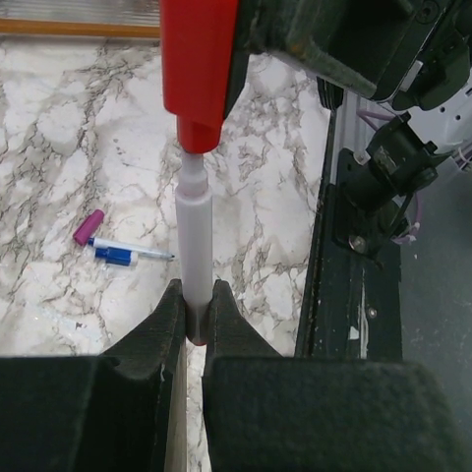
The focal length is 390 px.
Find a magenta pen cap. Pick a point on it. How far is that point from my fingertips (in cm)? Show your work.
Where the fingertips would meet: at (202, 289), depth ≈ 14.9 cm
Magenta pen cap: at (91, 223), depth ≈ 37.5 cm
Forward = object depth − fingertip depth = 37.5 − 14.9 = 22.6 cm
Right of the fingertips ≈ -11.8 cm
Down from the fingertips ≈ -3.5 cm
Distance = √(forward² + right² + down²) = √(22.6² + (-11.8)² + (-3.5)²) = 25.7 cm
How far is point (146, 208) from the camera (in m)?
0.421
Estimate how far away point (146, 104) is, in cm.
50.1
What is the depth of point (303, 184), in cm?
55.3
